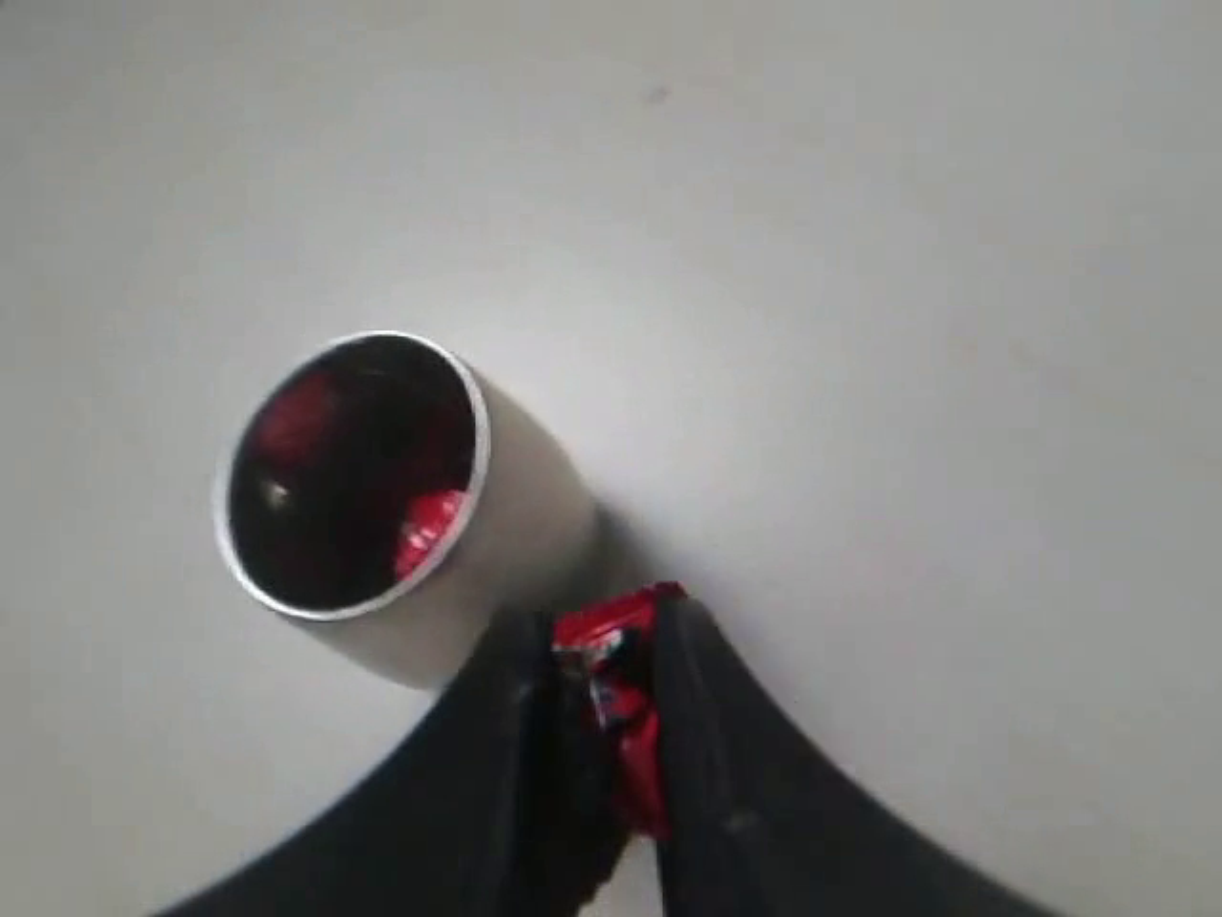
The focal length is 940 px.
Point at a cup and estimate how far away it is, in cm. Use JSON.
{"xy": [396, 505], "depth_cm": 25.1}
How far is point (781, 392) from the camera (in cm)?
26.2
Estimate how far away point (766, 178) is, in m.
0.30
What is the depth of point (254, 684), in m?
0.28
